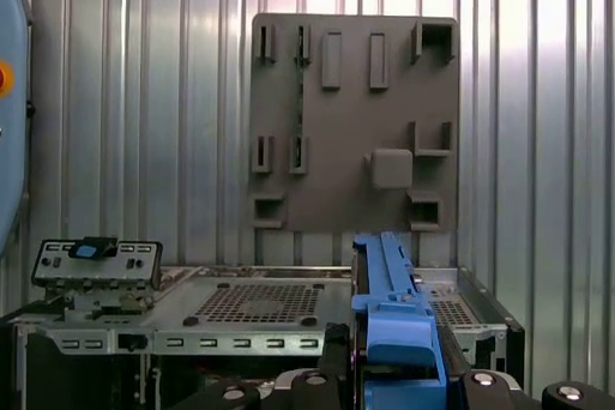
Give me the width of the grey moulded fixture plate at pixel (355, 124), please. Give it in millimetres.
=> Approx. 202 mm
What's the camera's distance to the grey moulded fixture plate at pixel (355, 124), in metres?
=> Approx. 0.472 m
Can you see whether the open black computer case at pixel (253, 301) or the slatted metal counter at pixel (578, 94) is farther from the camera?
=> The slatted metal counter
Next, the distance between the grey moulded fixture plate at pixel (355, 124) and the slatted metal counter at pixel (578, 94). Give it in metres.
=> Approx. 0.233 m
